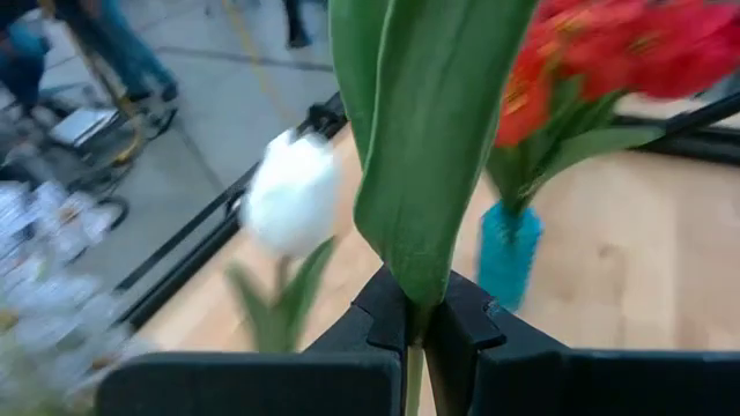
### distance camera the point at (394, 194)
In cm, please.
7.8 centimeters

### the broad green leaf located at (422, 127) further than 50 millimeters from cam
yes

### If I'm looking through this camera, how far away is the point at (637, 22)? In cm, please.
15.6 centimeters

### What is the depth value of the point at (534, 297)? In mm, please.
413 millimeters

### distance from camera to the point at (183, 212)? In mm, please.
1977 millimeters

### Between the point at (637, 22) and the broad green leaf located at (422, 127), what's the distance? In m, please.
0.147 meters

